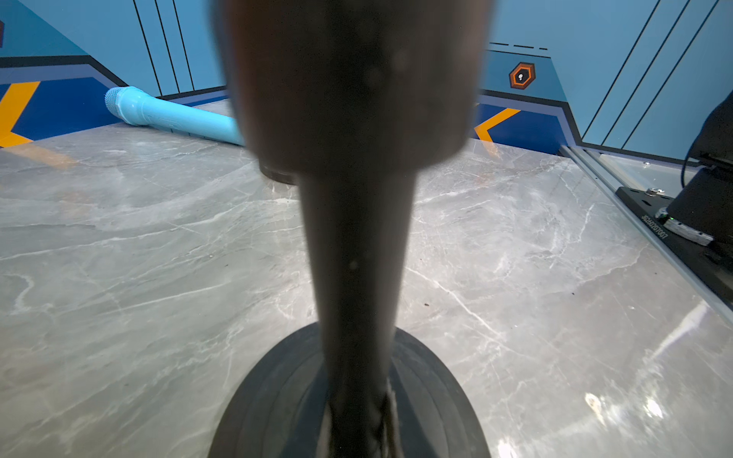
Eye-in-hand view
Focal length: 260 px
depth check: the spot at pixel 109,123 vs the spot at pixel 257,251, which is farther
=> the spot at pixel 109,123
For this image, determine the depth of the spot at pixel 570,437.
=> about 0.124 m
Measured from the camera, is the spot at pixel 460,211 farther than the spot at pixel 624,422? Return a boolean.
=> true
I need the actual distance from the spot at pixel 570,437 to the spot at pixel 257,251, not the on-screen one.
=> about 0.213 m
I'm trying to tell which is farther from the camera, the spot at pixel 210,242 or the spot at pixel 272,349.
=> the spot at pixel 210,242
